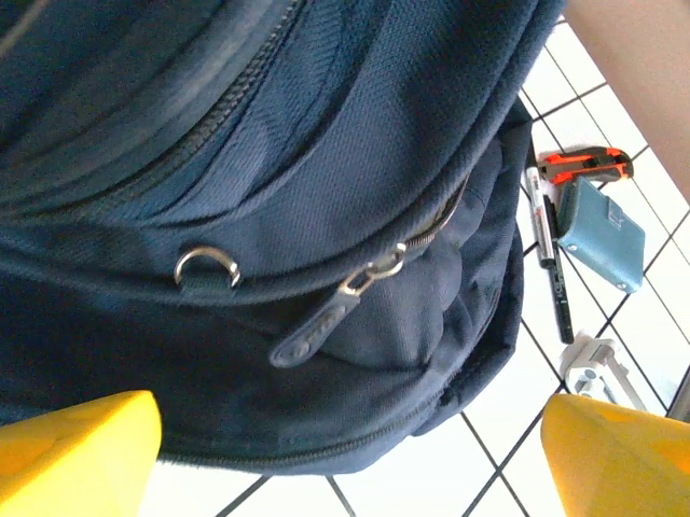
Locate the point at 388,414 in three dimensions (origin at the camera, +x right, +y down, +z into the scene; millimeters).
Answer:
(14, 48, 132)

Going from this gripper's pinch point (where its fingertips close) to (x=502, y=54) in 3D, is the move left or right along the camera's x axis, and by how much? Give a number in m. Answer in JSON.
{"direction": "right", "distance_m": 0.027}

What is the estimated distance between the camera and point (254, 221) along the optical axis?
9.2cm

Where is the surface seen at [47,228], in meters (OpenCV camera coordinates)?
(-0.063, -0.007, 0.090)

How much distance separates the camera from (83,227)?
90 mm

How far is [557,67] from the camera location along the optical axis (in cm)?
51.1

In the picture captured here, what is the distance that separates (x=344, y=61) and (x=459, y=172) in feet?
0.10

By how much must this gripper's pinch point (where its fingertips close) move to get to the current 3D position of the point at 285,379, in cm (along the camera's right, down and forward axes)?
(-2.0, 0.3, 4.0)

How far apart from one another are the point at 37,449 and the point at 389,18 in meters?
0.10

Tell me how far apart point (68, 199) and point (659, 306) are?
0.53 meters

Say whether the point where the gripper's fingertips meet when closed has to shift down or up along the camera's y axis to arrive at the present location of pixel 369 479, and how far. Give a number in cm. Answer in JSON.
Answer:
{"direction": "down", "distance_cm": 9.1}

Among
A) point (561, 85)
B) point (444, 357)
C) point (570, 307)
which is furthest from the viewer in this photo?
point (561, 85)

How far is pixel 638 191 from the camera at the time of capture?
0.50 metres

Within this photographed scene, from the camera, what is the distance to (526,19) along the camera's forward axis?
72 mm

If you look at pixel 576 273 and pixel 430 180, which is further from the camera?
pixel 576 273

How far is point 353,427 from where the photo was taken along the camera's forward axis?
130 millimetres

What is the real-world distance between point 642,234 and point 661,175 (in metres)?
0.17

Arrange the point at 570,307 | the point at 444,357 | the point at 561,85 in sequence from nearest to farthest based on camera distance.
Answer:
the point at 444,357, the point at 570,307, the point at 561,85

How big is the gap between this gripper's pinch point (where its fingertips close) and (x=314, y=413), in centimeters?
4.0

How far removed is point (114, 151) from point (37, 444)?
0.05 meters

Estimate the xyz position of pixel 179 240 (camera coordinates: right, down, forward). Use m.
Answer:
(-0.035, -0.004, 0.092)

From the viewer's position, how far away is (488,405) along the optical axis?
0.30 m

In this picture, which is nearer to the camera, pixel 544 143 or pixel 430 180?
pixel 430 180

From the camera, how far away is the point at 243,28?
0.07 m

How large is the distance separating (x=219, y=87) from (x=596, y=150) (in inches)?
19.48

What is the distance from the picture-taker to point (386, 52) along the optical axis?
80mm
